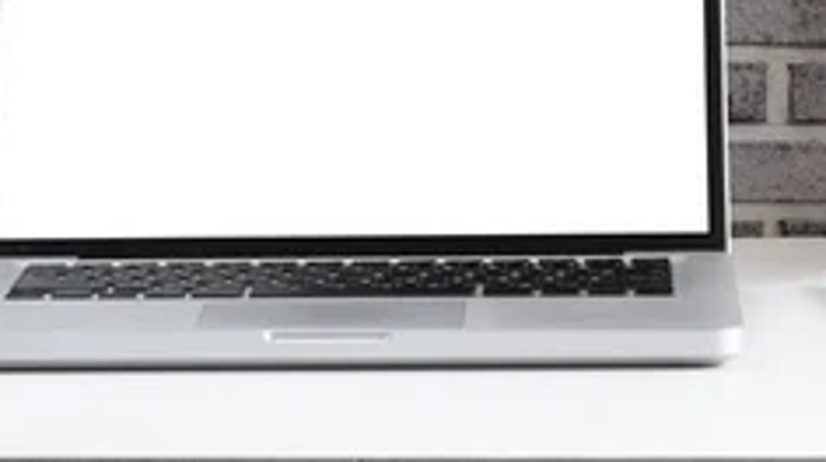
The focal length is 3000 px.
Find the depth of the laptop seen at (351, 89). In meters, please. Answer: 1.291m
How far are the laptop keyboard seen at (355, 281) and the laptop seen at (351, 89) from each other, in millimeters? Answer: 92mm
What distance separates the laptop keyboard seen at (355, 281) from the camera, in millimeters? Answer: 1238mm
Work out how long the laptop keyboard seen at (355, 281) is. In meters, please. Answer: 0.274m
